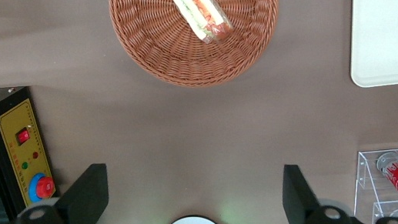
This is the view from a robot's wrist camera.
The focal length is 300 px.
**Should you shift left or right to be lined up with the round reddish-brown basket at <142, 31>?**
left

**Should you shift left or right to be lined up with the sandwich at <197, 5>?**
left

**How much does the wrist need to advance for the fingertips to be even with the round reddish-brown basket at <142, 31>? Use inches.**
16.6 inches

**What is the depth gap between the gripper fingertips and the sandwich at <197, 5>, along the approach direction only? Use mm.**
330 millimetres

